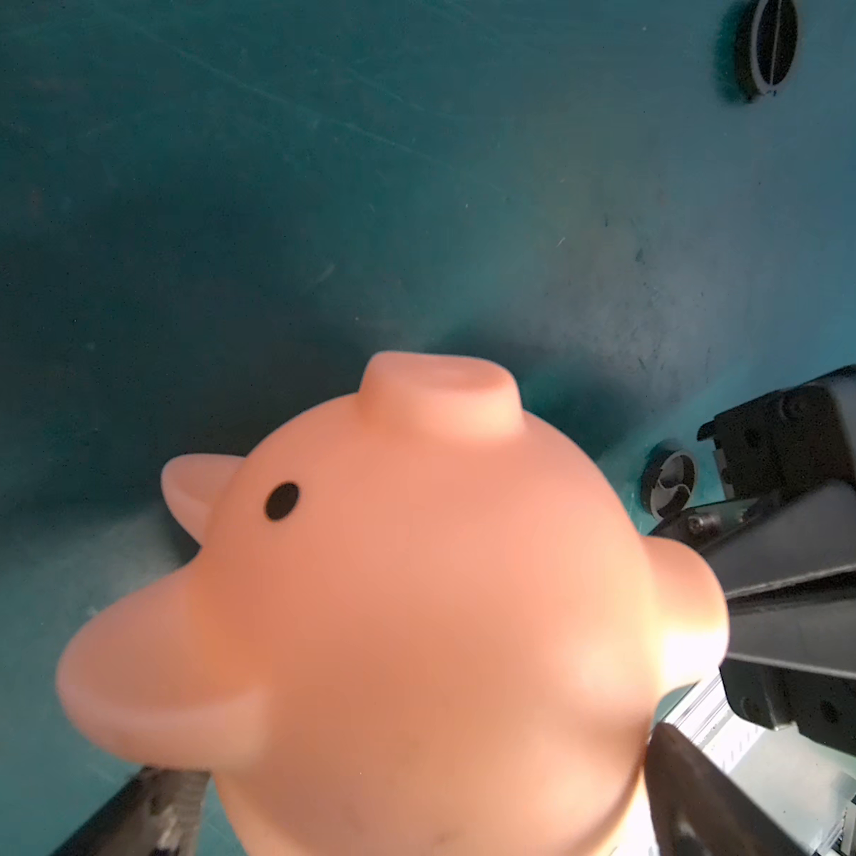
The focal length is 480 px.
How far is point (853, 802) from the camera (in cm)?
65.0
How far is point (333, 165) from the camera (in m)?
0.128
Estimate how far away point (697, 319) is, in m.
0.221
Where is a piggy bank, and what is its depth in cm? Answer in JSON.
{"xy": [414, 646], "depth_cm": 7.0}
